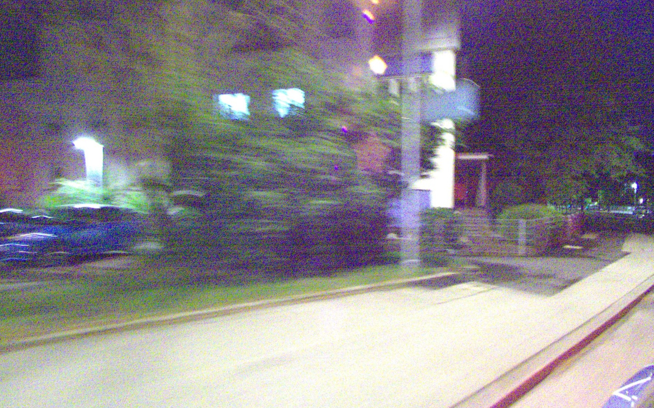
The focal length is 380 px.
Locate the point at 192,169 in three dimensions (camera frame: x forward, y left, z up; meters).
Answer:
(6.17, 2.21, 0.55)

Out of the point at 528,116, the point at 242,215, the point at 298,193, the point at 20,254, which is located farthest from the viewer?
the point at 528,116

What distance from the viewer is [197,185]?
617 cm

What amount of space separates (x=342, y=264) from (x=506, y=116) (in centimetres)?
1847

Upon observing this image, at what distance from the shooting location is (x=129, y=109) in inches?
263

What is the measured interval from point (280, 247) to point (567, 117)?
21826mm

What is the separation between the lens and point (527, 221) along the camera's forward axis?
1335 cm

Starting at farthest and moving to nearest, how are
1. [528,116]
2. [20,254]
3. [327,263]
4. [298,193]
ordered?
[528,116] → [20,254] → [327,263] → [298,193]

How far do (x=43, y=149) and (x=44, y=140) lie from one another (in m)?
0.47

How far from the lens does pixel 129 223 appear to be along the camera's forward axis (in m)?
7.41

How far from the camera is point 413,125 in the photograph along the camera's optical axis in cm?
818

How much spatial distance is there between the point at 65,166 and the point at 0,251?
13.9 m

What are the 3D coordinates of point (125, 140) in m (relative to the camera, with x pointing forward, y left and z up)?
(7.52, 4.05, 1.23)

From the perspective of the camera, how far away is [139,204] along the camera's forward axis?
7.60 metres

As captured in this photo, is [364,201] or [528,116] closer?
[364,201]

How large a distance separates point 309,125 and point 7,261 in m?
7.71

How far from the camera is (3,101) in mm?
22033

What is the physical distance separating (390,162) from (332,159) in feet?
4.58

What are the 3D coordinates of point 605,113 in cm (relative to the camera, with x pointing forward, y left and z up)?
(2054, -1511, 476)

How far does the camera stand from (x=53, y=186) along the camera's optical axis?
2128 centimetres

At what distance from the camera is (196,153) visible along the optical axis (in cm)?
592

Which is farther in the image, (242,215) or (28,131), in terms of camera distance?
(28,131)

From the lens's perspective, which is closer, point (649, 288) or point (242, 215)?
point (242, 215)
